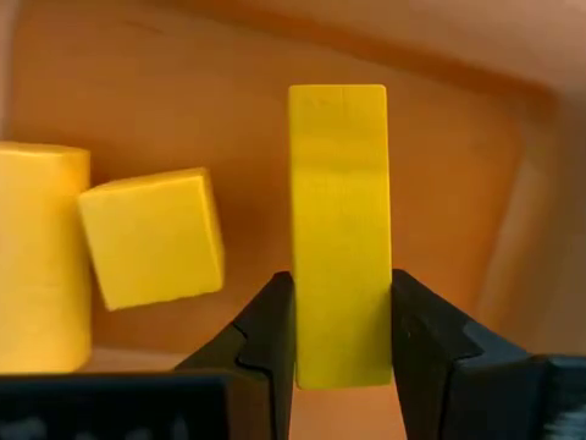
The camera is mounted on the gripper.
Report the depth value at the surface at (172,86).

~121 mm

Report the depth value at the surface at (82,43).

~115 mm

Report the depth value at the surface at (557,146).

~142 mm

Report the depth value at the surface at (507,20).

~130 mm

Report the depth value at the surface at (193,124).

~125 mm

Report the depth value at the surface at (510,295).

~154 mm

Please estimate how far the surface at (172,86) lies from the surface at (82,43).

~27 mm

